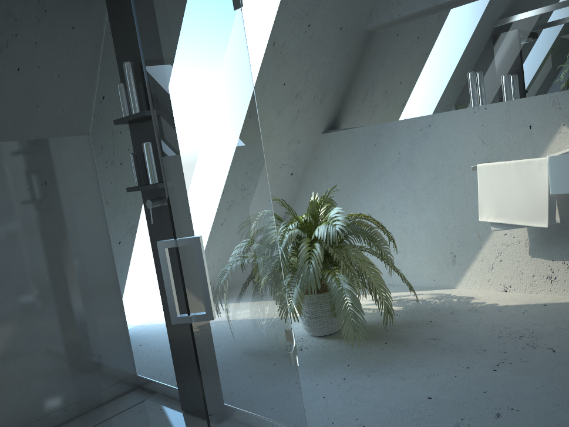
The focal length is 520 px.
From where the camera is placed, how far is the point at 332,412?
223cm

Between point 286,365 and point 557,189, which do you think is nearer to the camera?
point 286,365

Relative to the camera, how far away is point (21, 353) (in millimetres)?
2397

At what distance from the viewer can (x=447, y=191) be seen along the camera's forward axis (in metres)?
3.58

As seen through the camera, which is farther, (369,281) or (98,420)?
(369,281)

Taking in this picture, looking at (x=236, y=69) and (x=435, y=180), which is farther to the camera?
(x=435, y=180)

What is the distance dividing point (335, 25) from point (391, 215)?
142cm

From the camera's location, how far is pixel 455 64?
3.50m

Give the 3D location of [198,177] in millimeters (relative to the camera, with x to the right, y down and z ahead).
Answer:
(-174, -74, 1055)

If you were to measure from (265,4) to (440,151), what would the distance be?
1506mm

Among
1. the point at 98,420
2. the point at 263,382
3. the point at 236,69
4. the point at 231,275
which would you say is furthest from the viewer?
the point at 98,420

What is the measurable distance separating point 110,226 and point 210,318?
77.1 inches

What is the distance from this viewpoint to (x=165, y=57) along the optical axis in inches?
37.6

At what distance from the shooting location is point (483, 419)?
1997mm

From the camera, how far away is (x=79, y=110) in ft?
8.37

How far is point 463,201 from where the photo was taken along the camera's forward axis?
352 centimetres

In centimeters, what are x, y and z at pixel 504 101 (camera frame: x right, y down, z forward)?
(137, -70, 325)

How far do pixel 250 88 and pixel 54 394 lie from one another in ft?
5.88

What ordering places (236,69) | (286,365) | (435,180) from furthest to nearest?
(435,180)
(286,365)
(236,69)

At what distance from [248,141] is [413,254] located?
2541 mm

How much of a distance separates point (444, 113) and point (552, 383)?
190 cm

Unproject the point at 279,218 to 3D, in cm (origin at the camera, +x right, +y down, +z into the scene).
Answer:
(-3, 3, 310)

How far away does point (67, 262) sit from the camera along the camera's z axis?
8.43 feet
